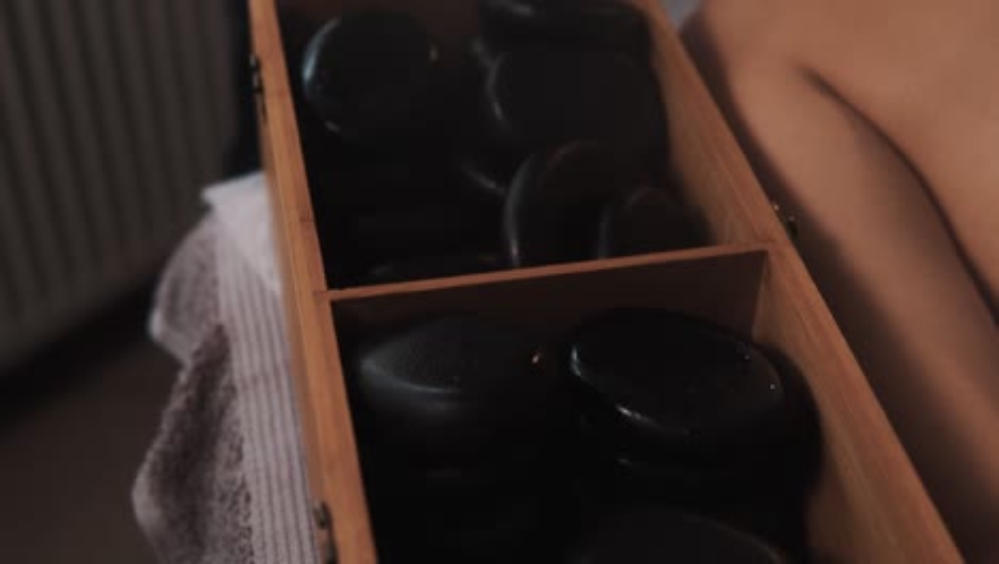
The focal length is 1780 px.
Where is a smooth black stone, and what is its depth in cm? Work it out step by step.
Position in the image: (679, 387)
Opposite edges: (571, 342), (786, 428)
Apparent size = √((786 − 571)² + (428 − 342)²) = 232 px
True size ≈ 7.0 cm
Distance = focal length × true size / apparent size = 1780 × 7.0 / 232 = 53.7 cm
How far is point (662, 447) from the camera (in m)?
0.53
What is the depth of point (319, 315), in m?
0.55
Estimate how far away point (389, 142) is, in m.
0.68
